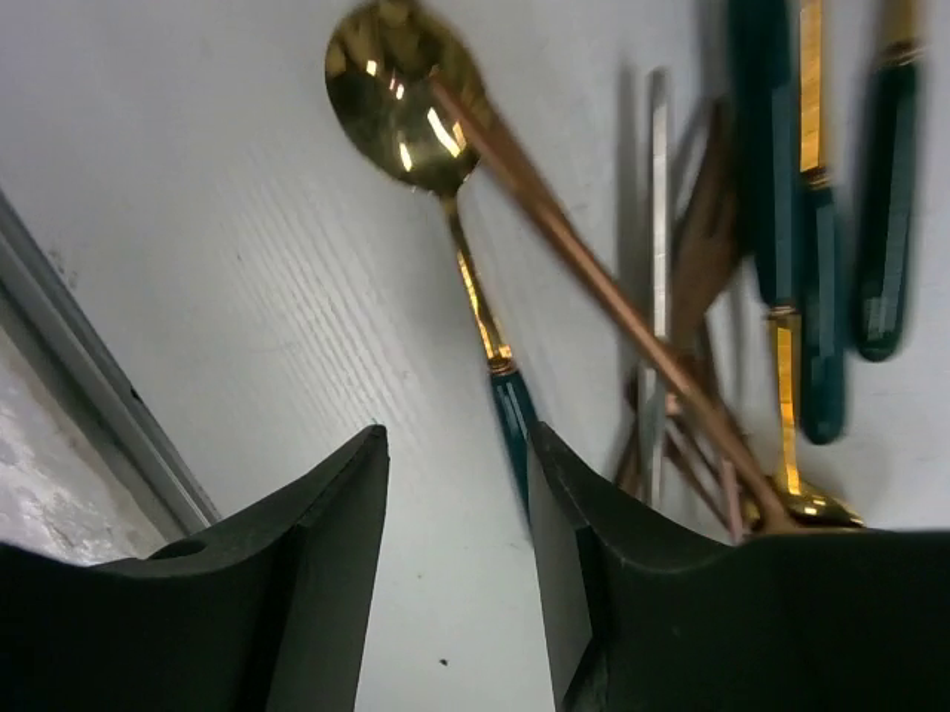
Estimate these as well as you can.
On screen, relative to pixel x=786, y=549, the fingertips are higher.
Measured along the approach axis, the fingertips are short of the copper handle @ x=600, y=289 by 0.037 metres.
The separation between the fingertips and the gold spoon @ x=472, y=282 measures 0.047 metres.
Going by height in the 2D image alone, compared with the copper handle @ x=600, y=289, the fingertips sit lower.
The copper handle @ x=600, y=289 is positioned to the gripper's right.
